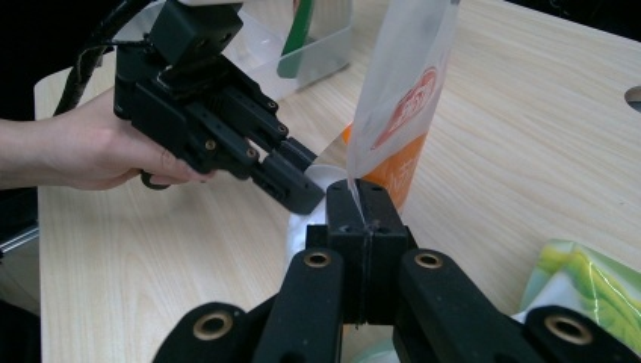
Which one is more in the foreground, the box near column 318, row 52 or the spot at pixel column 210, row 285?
The spot at pixel column 210, row 285
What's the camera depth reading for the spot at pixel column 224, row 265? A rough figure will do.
10 inches
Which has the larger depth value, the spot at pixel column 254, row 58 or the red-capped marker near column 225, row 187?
Not in the image
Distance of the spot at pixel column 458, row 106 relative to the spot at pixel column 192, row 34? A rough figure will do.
10 inches
